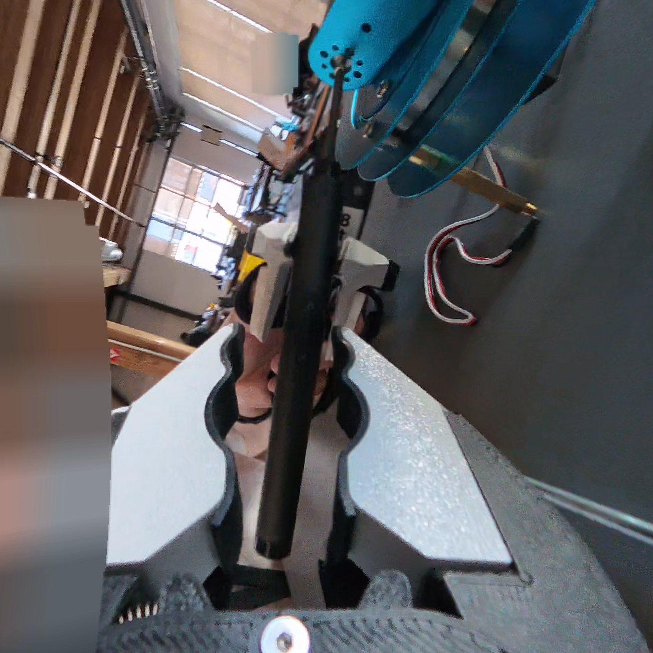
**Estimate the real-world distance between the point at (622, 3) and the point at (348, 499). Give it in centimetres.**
21.4 centimetres

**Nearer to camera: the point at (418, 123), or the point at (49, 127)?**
The point at (418, 123)

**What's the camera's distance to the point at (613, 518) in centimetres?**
10.8 centimetres

